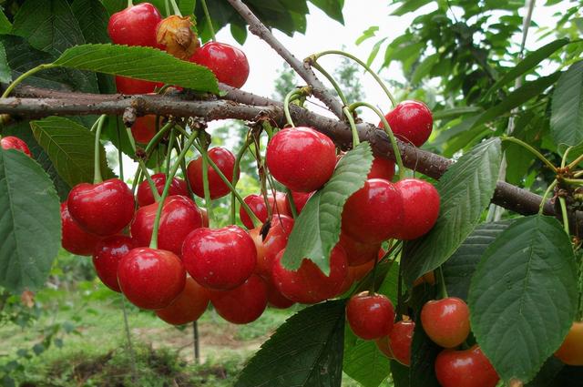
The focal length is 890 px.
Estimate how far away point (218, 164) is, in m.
0.343
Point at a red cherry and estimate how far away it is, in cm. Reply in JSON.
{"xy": [311, 279], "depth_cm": 27.9}
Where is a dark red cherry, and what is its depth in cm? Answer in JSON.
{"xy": [219, 257], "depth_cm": 27.9}
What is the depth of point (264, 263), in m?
0.301
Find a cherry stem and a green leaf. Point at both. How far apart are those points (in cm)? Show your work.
Cherry stem: pixel (361, 64), depth ≈ 35.4 cm
Green leaf: pixel (525, 297), depth ≈ 27.8 cm
Offset across the image ≈ 9.6 cm
Depth offset = 35.4 - 27.8 = 7.6 cm
Distance = sqrt(offset across the image^2 + depth offset^2) = sqrt(9.6^2 + 7.6^2) = 12.2 cm
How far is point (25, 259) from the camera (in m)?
0.257
